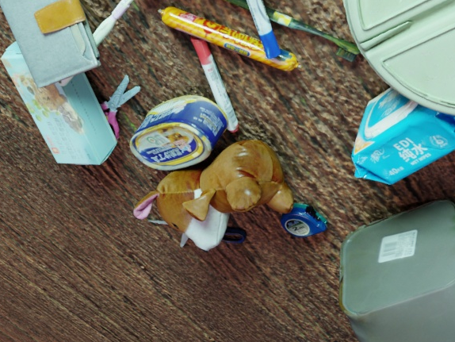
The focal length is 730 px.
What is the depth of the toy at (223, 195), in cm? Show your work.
Opposite edges: (136, 217), (275, 152)
True span ≈ 19.6 cm
Span in the image = √((275 - 136)² + (217 - 152)²) = 153 px
Depth = focal length × true span / span in the image = 730 × 19.6 / 153 = 93.5 cm
